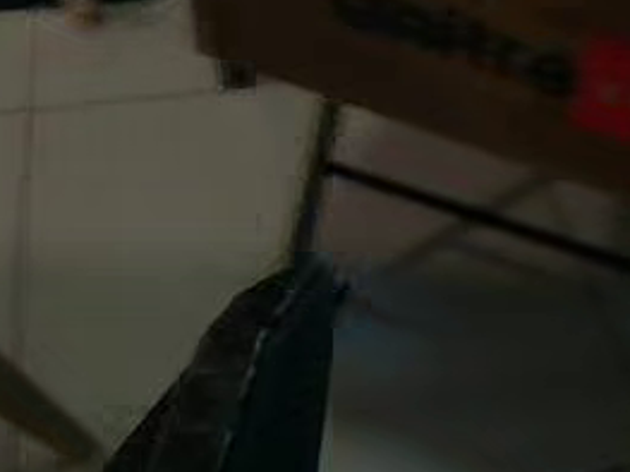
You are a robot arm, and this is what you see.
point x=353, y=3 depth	53.2 centimetres
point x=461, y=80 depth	53.5 centimetres
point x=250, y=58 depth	60.9 centimetres
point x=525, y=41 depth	49.3 centimetres
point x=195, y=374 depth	8.7 centimetres
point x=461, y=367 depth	90.3 centimetres
